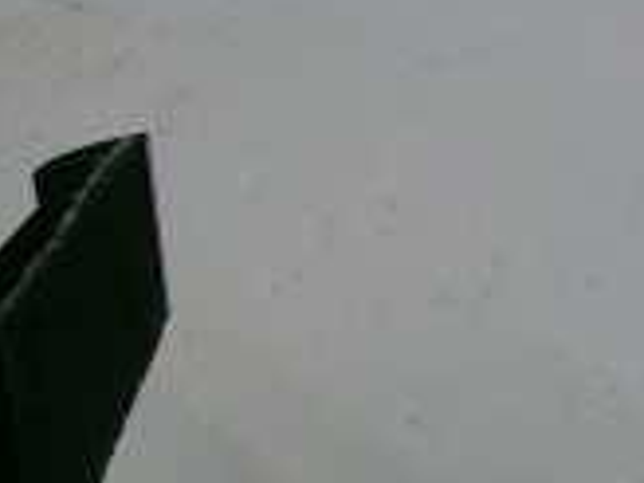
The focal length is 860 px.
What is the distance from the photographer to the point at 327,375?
0.728 feet

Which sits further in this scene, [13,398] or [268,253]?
[268,253]

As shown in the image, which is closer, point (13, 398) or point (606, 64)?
point (13, 398)

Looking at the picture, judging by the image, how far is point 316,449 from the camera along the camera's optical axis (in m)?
0.208

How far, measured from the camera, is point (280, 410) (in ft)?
0.712

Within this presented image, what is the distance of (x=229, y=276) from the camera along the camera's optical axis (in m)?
0.247

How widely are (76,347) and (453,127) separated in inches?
8.18

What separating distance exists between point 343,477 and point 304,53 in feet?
0.552

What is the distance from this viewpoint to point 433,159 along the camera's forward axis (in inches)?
10.67

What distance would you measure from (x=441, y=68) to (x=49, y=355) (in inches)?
9.42

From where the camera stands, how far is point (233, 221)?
0.262 metres

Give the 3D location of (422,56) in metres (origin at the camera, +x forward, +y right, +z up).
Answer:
(0.307, 0.037, 0.067)

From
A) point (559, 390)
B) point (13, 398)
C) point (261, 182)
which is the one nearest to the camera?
point (13, 398)

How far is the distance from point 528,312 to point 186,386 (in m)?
0.092

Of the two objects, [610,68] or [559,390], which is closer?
[559,390]

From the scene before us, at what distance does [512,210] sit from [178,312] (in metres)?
0.102

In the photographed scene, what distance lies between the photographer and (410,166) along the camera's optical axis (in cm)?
26.9

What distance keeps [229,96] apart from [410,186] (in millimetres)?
79

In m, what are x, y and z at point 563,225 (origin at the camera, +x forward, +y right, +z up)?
(0.246, 0.071, 0.005)

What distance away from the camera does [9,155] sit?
0.963 ft

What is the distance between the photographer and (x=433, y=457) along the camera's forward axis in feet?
0.667

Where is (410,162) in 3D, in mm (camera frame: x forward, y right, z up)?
(270, 29, 25)

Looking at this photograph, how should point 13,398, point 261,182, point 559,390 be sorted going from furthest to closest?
point 261,182 > point 559,390 > point 13,398
